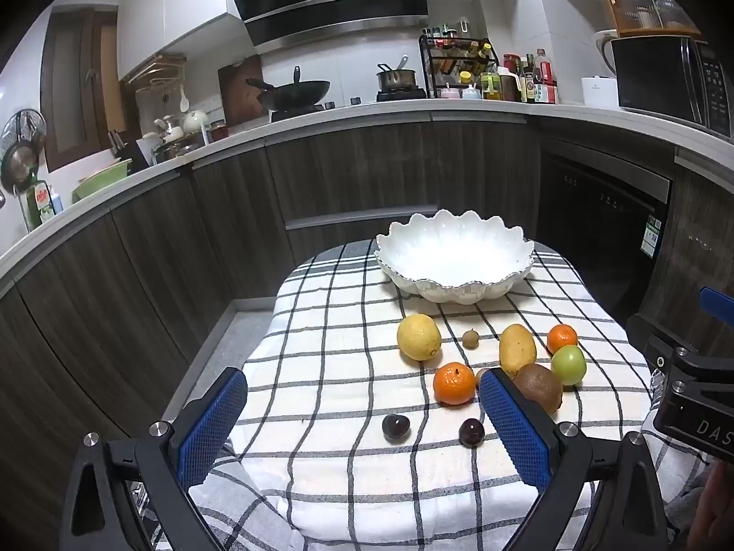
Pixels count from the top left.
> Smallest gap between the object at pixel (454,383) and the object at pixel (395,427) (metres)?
0.042
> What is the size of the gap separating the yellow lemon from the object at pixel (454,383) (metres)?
0.032
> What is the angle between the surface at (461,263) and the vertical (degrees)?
88
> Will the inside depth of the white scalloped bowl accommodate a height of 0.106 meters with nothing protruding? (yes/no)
no
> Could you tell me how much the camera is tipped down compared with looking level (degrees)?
30
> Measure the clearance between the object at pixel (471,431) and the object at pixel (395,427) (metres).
0.050
